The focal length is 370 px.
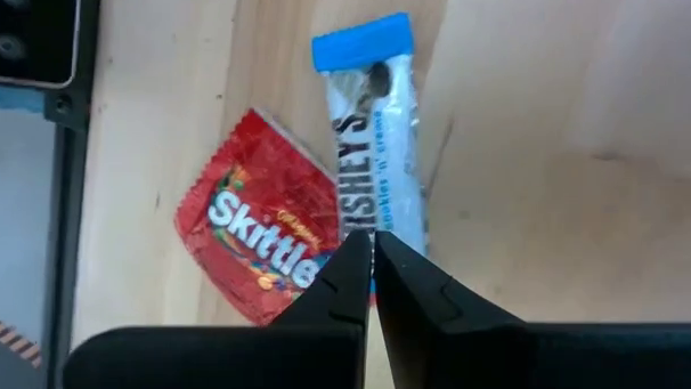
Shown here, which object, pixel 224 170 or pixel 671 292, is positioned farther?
pixel 224 170

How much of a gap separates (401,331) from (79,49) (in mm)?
166

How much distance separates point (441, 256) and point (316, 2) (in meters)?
0.097

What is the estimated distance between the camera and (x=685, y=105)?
102mm

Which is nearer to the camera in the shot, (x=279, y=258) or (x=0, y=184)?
(x=279, y=258)

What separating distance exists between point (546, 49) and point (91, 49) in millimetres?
174

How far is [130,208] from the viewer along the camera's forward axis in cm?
16.2

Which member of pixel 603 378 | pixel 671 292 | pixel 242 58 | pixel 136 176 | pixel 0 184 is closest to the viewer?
pixel 603 378

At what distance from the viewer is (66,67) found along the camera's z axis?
0.147m

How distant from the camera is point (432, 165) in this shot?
124mm

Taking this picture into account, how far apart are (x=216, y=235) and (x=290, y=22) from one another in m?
0.085

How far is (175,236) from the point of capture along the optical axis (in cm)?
15.8

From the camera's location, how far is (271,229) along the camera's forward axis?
139 millimetres

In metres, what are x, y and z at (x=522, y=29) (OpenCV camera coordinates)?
(0.053, -0.050, 0.110)

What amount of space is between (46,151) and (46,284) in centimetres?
6.7

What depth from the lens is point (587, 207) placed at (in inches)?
4.43

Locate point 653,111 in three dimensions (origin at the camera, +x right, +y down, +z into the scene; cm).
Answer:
(8.8, -2.4, 10.4)

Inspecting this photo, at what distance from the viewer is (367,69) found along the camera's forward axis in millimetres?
116

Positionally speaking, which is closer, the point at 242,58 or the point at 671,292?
the point at 671,292

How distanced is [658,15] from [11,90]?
0.219 meters

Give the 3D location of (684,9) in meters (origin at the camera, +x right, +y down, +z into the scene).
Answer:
(0.091, -0.050, 0.099)

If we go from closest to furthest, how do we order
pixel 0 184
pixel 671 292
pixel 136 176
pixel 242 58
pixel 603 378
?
pixel 603 378, pixel 671 292, pixel 242 58, pixel 136 176, pixel 0 184

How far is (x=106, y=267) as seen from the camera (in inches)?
6.75
